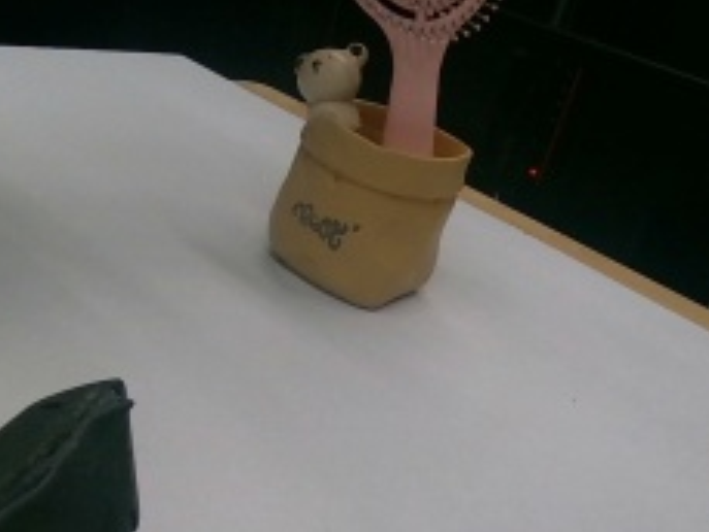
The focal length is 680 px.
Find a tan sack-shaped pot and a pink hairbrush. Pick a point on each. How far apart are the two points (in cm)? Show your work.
Tan sack-shaped pot: at (363, 202), depth ~ 29.5 cm
Pink hairbrush: at (428, 32), depth ~ 29.5 cm
Offset in the image plane ~ 8.1 cm
Depth offset = 29.5 - 29.5 = 0.0 cm
Distance = sqrt(offset in the image plane**2 + depth offset**2) = sqrt(8.1**2 + 0.0**2) = 8.1 cm
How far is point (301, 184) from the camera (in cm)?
31.1
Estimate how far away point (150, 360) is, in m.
0.248
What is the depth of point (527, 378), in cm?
30.7
